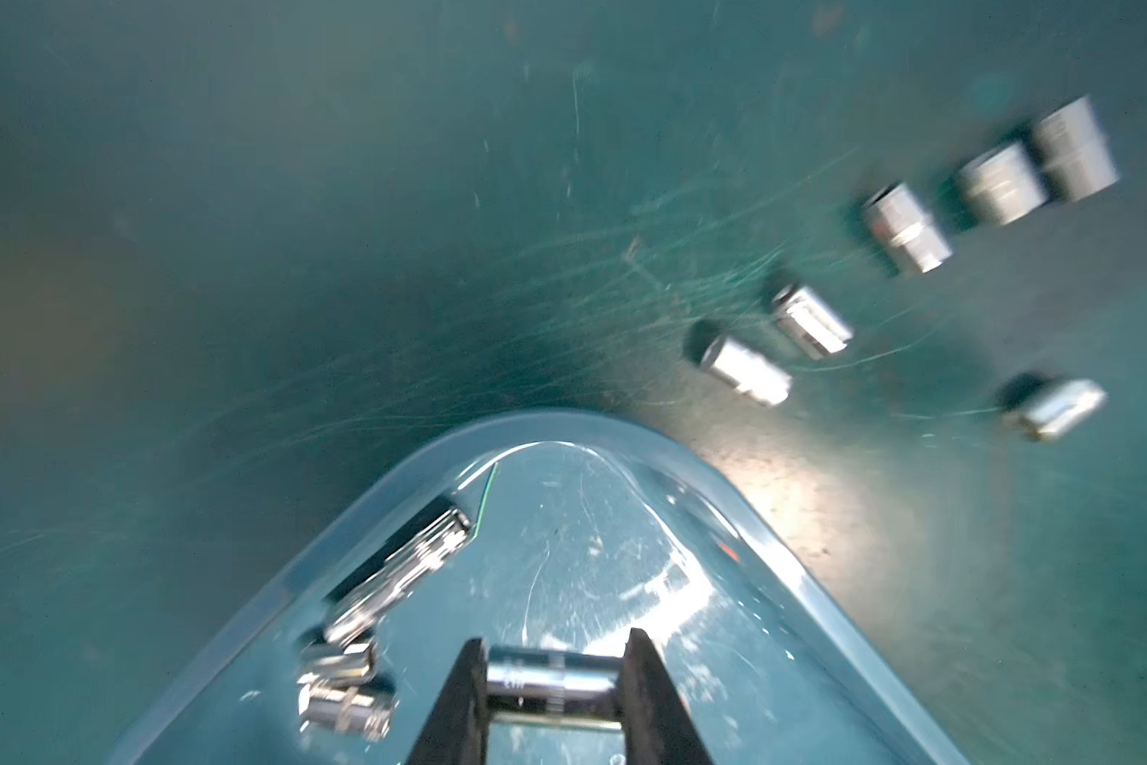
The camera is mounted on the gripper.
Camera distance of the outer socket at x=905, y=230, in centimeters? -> 14.8 centimeters
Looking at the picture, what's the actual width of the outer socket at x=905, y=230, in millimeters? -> 16 millimeters
